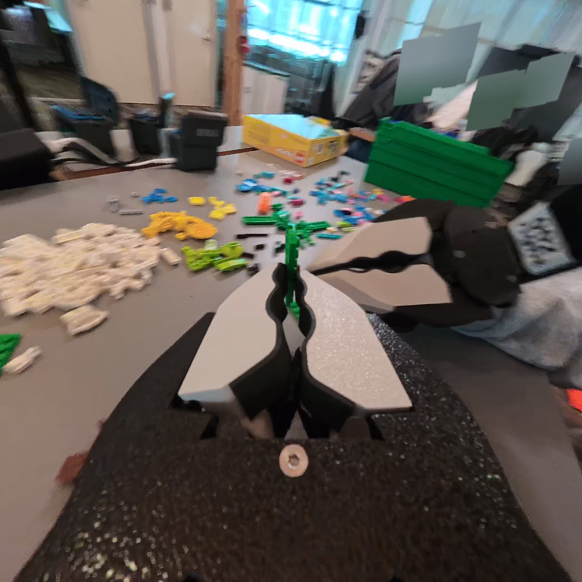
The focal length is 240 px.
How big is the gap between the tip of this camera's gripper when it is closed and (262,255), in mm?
150

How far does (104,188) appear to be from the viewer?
314 mm

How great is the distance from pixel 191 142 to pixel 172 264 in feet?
0.813

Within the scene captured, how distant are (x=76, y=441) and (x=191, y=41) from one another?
5.374m

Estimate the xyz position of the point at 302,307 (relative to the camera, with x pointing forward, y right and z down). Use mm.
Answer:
(101, 5, 7)

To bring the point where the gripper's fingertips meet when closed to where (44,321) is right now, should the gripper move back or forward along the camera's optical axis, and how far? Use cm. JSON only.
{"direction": "forward", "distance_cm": 2.7}

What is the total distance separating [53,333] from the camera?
0.166 meters

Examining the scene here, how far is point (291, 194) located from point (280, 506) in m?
0.456

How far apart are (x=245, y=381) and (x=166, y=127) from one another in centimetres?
49.5

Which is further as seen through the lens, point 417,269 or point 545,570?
point 417,269

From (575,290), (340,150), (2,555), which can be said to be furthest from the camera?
(340,150)

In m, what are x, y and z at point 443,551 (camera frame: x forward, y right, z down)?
(0.039, 0.024, 0.042)

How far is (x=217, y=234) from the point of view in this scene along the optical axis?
0.978ft

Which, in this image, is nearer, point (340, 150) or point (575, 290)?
point (575, 290)

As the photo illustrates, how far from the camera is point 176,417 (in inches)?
2.37

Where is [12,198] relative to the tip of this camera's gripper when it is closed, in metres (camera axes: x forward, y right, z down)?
(0.115, -0.295, -0.088)

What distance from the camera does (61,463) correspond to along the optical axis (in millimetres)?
120

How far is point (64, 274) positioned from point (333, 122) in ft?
6.801

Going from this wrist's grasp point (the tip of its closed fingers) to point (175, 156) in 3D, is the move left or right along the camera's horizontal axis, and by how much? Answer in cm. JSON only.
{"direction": "left", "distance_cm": 18.8}

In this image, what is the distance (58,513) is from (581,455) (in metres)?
0.359

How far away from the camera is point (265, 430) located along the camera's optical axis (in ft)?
0.499

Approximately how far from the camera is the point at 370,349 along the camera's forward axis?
7.9cm

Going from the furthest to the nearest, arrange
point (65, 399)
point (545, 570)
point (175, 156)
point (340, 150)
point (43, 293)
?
1. point (340, 150)
2. point (175, 156)
3. point (43, 293)
4. point (65, 399)
5. point (545, 570)

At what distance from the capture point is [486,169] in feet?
1.671

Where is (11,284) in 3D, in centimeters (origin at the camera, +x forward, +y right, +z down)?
(17.8, -20.4, -0.5)

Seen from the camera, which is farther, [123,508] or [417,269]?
[417,269]

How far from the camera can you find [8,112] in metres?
0.319
